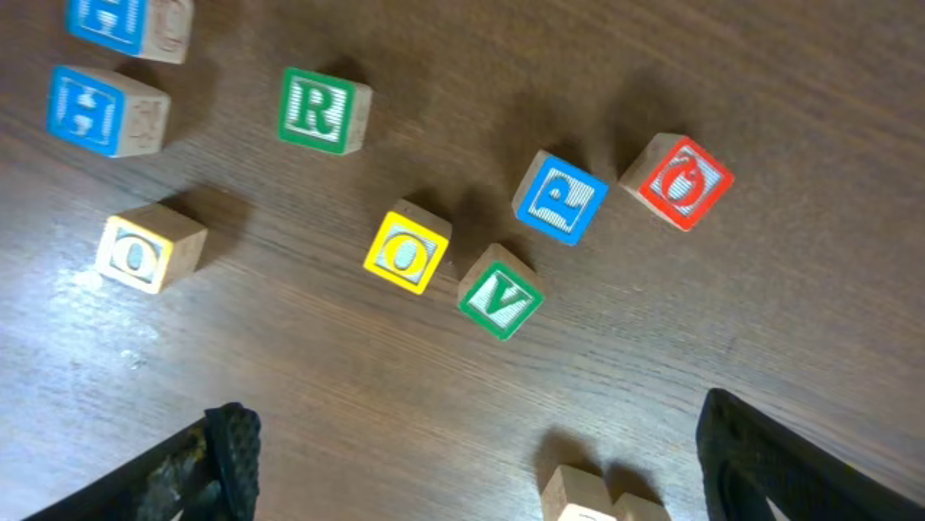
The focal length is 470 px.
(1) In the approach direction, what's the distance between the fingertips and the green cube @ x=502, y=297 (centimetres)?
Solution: about 12 cm
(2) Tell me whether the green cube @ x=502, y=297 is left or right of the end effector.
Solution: right
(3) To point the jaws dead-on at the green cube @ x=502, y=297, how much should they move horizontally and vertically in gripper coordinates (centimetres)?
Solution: 2 cm right / 4 cm down
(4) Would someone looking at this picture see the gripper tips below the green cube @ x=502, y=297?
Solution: yes
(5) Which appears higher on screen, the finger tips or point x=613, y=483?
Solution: the finger tips
